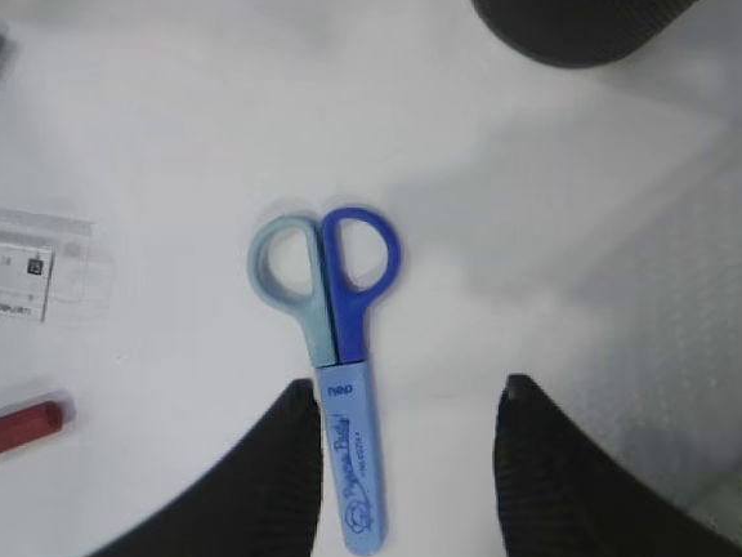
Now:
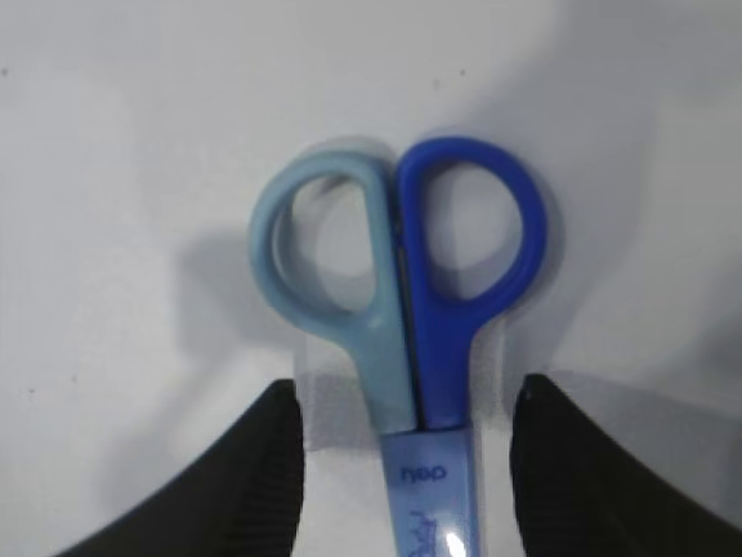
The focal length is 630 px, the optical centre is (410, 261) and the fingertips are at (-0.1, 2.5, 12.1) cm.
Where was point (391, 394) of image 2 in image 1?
[322, 344]
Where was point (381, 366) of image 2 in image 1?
[317, 328]
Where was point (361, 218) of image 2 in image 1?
[304, 251]
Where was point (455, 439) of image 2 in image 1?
[357, 368]
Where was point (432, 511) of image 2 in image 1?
[346, 413]
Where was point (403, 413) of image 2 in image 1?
[329, 354]
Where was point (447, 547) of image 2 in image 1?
[355, 437]
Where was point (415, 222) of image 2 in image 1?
[332, 252]
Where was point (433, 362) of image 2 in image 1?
[343, 324]
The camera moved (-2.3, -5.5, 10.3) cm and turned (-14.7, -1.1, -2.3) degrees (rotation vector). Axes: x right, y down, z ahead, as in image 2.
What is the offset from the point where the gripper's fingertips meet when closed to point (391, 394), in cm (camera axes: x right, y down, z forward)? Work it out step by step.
Match in image 1: (322, 344)
Lens distortion: small
Without the rotation = (322, 344) rotated by (14.7, 1.1, 2.3) degrees = (334, 178)
Parallax in y = 178 - 394 = -216 px
Pixels from centre = 178 - 261 = -83 px
Depth = (focal length * move down - pixels from centre * move ahead) / parallax = (630 * (-5.5) - (-83) * 10.3) / (-216) = (-3465 - (-854.9)) / (-216) = -2610.1 / (-216) = 12.1 cm
Right of the camera = (x - centre x) * depth / focal length = (391 - 410) * 12.1 / 630 = -0.4 cm
Down from the camera = (y - centre y) * depth / focal length = (394 - 261) * 12.1 / 630 = 2.6 cm
Offset = (right, down, depth) - fingertips = (-0.4, 2.6, 12.1) - (-0.1, 2.5, 12.1) = (-0.3, 0.1, 0.0) cm
Is that point where the fingertips would close? yes
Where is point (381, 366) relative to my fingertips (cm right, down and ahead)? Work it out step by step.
Match in image 1: (317, 328)
Lens distortion: small
Without the rotation = (317, 328) rotated by (14.7, 1.1, 2.3) degrees = (329, 162)
Parallax in y = 162 - 366 = -204 px
Pixels from centre = 162 - 261 = -99 px
Depth = (focal length * move down - pixels from centre * move ahead) / parallax = (630 * (-5.5) - (-99) * 10.3) / (-204) = (-3465 - (-1019.7)) / (-204) = -2445.3 / (-204) = 12.0 cm
Right of the camera = (x - centre x) * depth / focal length = (381 - 410) * 12.0 / 630 = -0.6 cm
Down from the camera = (y - centre y) * depth / focal length = (366 - 261) * 12.0 / 630 = 2.0 cm
Offset = (right, down, depth) - fingertips = (-0.6, 2.0, 12.0) - (-0.1, 2.5, 12.1) = (-0.5, -0.5, -0.1) cm
Is that point where the fingertips would close? yes
